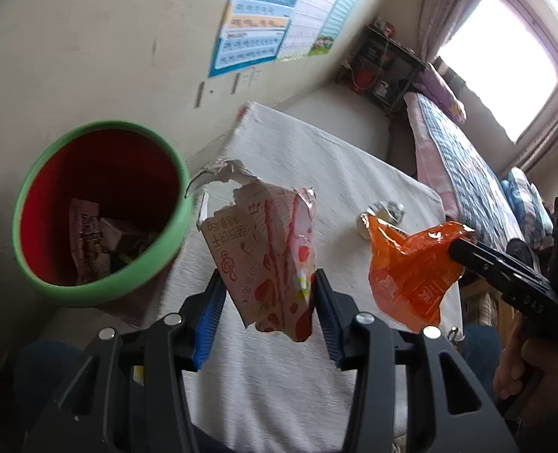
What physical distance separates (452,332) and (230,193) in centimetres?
46.4

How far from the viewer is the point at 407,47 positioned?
1.614 metres

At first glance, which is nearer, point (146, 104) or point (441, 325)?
point (441, 325)

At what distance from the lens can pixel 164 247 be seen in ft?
0.623

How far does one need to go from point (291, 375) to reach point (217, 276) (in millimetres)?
169

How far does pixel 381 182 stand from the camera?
442 millimetres

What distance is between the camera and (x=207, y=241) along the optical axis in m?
0.110

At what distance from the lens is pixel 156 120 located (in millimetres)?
464

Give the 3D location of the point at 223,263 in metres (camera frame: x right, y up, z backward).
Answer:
(-0.027, -0.018, -0.109)

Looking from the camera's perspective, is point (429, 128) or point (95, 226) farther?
point (429, 128)

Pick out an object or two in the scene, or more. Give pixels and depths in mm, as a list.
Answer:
- green-rimmed bin (100, 221): 296 mm
- torn pink wrapper (268, 255): 106 mm

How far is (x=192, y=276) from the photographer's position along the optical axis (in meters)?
0.221

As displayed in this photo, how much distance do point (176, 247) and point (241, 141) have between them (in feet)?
0.685

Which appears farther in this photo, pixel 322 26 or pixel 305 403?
pixel 322 26

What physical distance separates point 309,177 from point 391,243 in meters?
0.224

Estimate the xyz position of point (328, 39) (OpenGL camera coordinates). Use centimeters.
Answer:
(31.6, 113.0, -105.1)

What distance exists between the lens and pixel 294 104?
54.58 inches

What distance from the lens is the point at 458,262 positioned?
14.7cm
